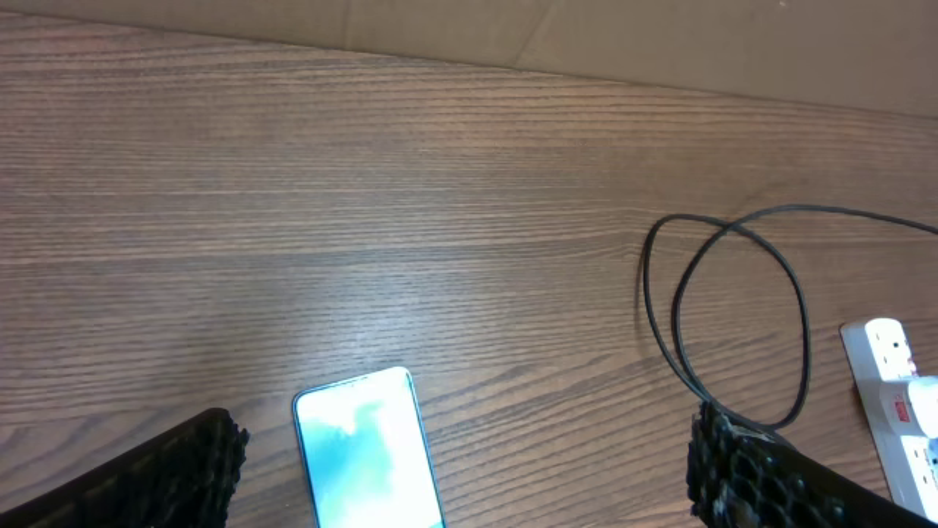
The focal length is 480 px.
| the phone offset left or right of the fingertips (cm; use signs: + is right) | -6.9 |
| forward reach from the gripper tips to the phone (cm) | 15.4 |
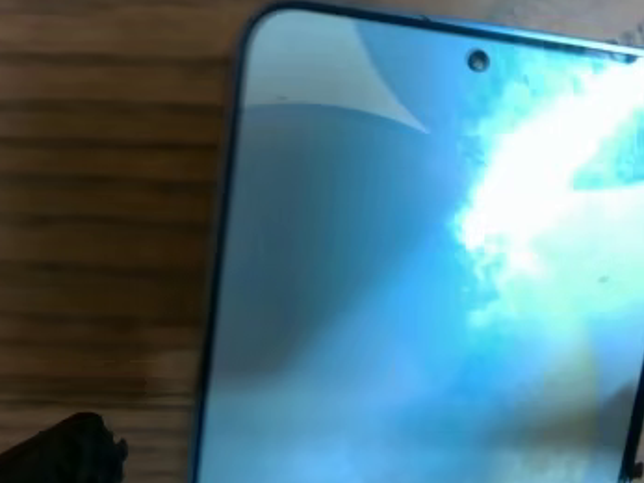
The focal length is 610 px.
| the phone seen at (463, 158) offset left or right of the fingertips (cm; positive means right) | +1.1 |
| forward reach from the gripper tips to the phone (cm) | 2.1 |
